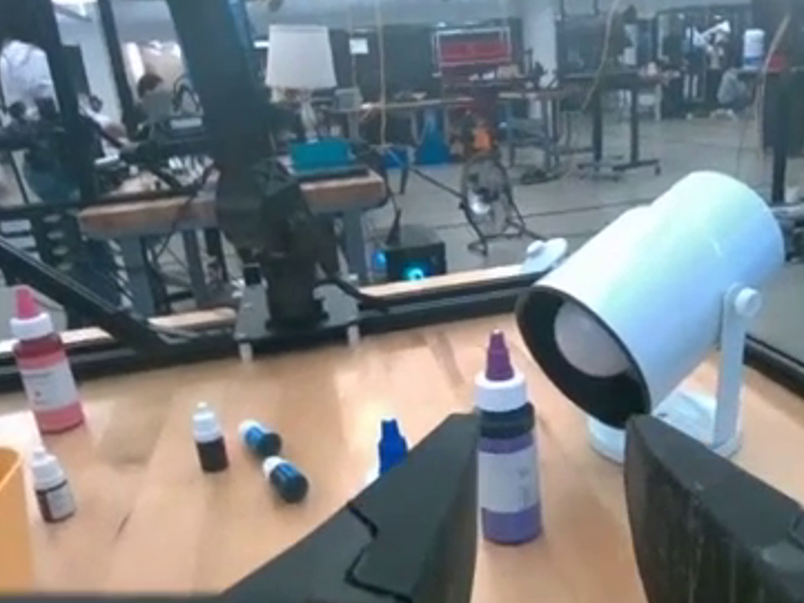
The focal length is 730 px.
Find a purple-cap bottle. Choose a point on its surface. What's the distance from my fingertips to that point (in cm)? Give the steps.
Where the fingertips would meet: at (565, 462), depth: about 10.9 cm
Purple-cap bottle: at (508, 481), depth: about 38.6 cm
Forward = object depth - fingertip depth = 38.6 - 10.9 = 27.7 cm
Right of the fingertips: about -0.3 cm
Down from the fingertips: about 5.8 cm
Straight-line distance = sqrt(forward^2 + right^2 + down^2) = sqrt(27.7^2 + (-0.3)^2 + 5.8^2) = 28.3 cm
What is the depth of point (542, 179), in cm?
421.9
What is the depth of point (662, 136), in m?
4.25
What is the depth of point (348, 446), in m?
0.52
